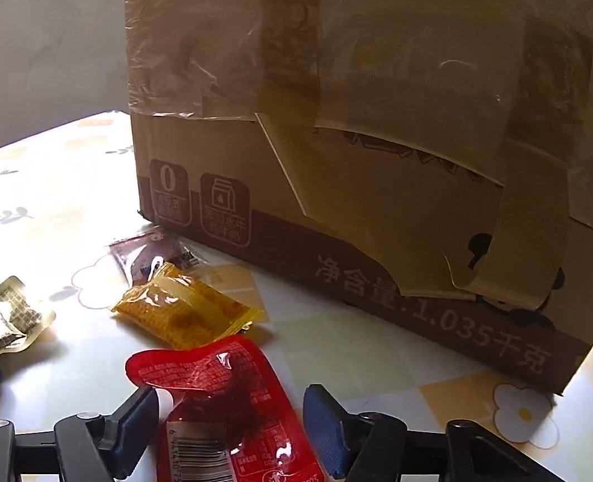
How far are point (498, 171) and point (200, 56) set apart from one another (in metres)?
0.155

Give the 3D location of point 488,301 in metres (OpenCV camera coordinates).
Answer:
(0.091, 0.025, 0.185)

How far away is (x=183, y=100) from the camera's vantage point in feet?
0.747

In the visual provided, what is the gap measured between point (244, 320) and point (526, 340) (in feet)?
0.461

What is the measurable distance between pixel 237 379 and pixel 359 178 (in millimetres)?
106

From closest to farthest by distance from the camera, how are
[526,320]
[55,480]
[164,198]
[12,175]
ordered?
[55,480] < [526,320] < [164,198] < [12,175]

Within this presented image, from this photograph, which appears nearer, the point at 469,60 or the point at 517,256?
the point at 517,256

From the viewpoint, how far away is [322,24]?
17.0 centimetres

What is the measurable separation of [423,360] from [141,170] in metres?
0.212

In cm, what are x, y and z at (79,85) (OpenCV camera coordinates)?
(-56.7, -45.0, 100.6)

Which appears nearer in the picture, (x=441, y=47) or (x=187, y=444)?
(x=187, y=444)

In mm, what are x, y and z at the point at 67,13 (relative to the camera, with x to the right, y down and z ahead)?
(-564, -635, 894)

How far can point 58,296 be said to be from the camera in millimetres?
215

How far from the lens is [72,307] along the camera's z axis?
0.208 m

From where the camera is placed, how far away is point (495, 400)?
0.180 meters

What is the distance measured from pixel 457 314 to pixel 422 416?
5.4 cm

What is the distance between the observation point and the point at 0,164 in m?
0.406

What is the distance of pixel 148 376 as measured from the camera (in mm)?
139

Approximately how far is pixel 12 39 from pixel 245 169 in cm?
107.9

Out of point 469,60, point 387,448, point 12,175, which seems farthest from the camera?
point 12,175

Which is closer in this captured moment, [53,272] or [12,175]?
[53,272]

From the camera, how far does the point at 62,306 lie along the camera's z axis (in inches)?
8.19

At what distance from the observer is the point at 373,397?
177mm
